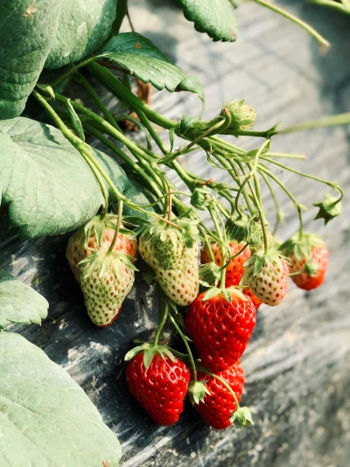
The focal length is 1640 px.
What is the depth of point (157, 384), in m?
0.764
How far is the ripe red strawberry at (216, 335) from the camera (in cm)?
75.8
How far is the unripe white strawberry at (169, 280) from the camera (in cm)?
75.0
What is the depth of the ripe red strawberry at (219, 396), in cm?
78.3
